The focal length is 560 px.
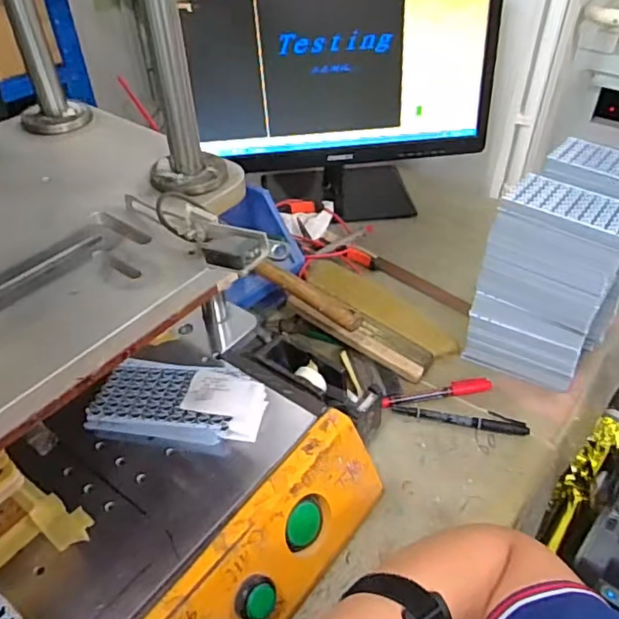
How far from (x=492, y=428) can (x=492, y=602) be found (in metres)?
0.24

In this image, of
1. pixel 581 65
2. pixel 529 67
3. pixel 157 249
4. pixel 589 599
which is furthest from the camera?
pixel 581 65

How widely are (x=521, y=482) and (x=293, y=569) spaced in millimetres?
238

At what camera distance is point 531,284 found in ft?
1.78

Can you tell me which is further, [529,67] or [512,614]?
[529,67]

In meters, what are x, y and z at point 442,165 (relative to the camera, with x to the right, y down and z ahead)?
(0.228, -0.246, 0.965)

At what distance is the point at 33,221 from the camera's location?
1.411 ft

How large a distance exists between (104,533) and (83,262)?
19.6 centimetres

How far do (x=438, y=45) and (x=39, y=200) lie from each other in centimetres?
56.7

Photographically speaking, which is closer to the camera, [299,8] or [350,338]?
[350,338]

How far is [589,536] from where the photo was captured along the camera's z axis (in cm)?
61.8

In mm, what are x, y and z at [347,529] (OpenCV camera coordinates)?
(33, 191, 474)

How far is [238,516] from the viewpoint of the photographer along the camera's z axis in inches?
16.18

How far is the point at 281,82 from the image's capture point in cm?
83.6

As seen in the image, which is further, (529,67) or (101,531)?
(529,67)

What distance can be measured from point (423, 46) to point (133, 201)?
516mm

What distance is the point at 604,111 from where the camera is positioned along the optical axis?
3.909 ft

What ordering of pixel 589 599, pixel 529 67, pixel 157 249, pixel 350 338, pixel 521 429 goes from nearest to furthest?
1. pixel 589 599
2. pixel 157 249
3. pixel 521 429
4. pixel 350 338
5. pixel 529 67

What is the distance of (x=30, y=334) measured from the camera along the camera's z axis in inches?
13.55

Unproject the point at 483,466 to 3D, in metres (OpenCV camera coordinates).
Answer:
(0.171, 0.154, 0.537)

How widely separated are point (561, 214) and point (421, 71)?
1.256 feet

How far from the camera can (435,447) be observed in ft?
1.82

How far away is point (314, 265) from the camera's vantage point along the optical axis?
2.315ft
